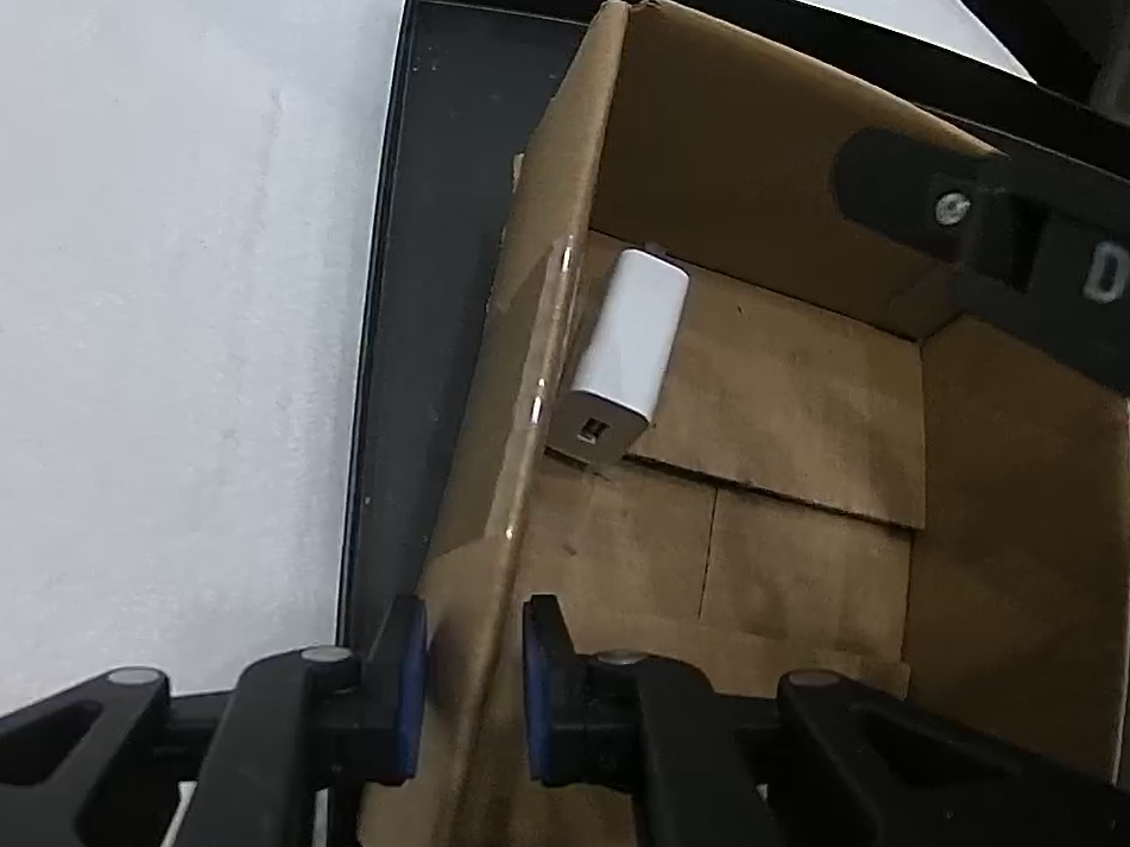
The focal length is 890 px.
Would the gripper, opening to 10 millimetres, be too small for the white charger? True or false? -> true
Image-space vertical direction needed to move the shallow black tray at (499, 13) onto the white charger: up or down? -> down
When the cardboard box at (862, 485) is moved to the shallow black tray at (499, 13), does it go right or left in the photo? -> left
